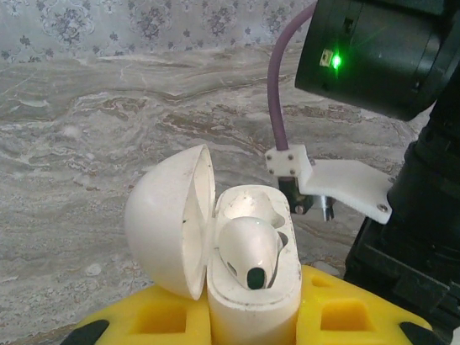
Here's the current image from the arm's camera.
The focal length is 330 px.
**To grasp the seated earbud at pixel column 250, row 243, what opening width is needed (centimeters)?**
1.3 centimeters

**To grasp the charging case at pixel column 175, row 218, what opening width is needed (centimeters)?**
4.5 centimeters

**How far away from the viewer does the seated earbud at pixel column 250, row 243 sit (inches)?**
2.7 inches

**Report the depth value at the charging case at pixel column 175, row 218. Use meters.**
0.067 meters

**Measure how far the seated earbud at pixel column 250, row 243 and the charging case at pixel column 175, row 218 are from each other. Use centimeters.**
1.6 centimeters

